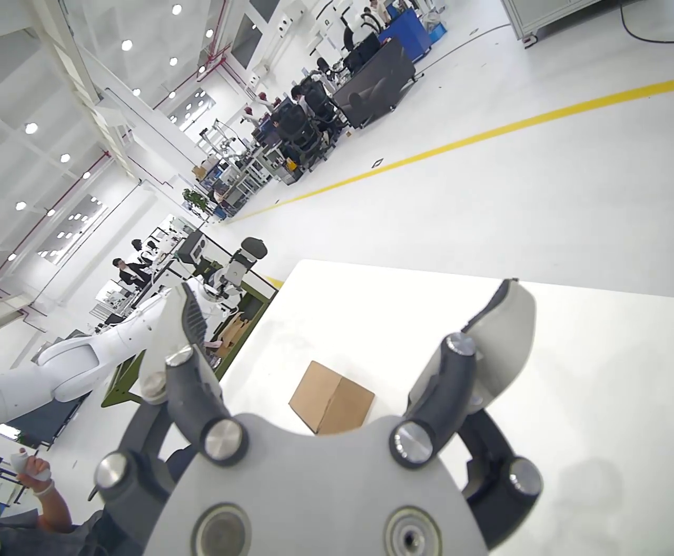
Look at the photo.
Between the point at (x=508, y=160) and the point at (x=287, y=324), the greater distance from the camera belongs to the point at (x=508, y=160).
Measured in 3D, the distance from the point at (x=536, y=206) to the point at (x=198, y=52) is twenty-six feet.
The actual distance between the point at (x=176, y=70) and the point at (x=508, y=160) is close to twenty-five feet.
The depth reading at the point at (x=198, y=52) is nineteen feet.
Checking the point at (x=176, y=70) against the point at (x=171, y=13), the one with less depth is the point at (x=171, y=13).
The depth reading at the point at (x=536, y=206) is four feet.
